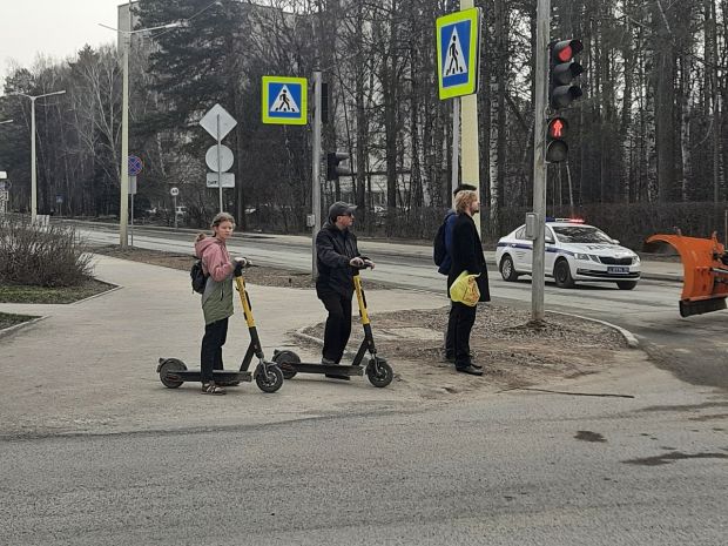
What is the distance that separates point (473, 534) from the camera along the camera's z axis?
13.7 feet

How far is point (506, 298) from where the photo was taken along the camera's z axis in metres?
16.7

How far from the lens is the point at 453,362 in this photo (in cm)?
919

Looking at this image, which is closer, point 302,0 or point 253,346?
point 253,346

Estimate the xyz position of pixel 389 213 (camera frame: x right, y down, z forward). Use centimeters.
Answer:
(136, -322, 4591)

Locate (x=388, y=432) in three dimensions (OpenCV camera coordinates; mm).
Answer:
(178, 1178, 6305)

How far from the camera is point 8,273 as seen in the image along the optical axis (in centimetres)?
1709

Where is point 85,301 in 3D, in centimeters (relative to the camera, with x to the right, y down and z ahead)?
(-487, 49, 1492)

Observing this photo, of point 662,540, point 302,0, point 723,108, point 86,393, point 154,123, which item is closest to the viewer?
point 662,540

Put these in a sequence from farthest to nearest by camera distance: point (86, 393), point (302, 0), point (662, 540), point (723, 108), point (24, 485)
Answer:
point (302, 0)
point (723, 108)
point (86, 393)
point (24, 485)
point (662, 540)

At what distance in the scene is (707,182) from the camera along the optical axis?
138 feet

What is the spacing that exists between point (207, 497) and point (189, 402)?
105 inches

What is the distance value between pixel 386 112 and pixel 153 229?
2165 centimetres

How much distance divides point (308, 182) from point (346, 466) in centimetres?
5068

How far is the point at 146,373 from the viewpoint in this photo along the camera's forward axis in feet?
28.0

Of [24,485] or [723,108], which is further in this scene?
[723,108]

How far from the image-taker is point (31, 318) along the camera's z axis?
12242 mm

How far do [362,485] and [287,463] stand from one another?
27.2 inches

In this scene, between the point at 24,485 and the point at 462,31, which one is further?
the point at 462,31

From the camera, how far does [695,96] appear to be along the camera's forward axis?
44812 mm

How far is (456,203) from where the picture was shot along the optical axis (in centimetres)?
894

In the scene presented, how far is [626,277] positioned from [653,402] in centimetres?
1175

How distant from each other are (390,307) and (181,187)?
52188mm
